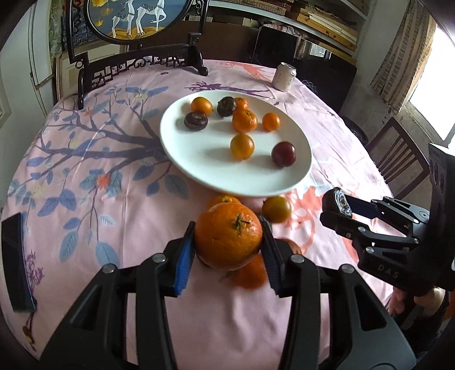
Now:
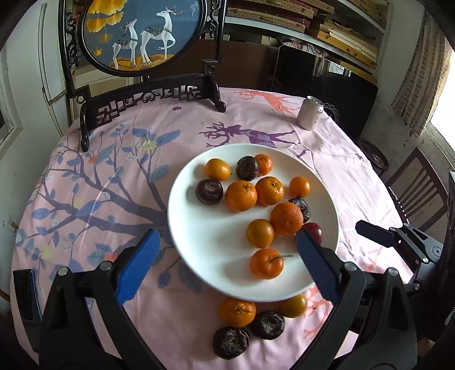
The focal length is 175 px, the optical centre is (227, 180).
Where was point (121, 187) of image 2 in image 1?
[116, 127]
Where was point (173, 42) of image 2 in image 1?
[164, 16]
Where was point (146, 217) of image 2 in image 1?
[138, 143]
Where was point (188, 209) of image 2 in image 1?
[177, 133]
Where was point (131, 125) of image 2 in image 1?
[123, 85]
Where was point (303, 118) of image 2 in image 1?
[277, 80]
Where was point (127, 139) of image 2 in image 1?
[121, 94]
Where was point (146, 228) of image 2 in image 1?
[138, 151]
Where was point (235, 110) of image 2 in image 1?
[216, 74]
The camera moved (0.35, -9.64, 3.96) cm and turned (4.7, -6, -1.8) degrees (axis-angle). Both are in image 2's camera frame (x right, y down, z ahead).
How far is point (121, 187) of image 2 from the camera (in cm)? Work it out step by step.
Match in image 1: (116, 127)
Lens distortion: too large to triangulate
Depth by eye: about 26.0 cm
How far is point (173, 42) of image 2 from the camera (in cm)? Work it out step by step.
Match in image 1: (164, 16)
Lens distortion: too large to triangulate
Depth by eye: about 31.0 cm
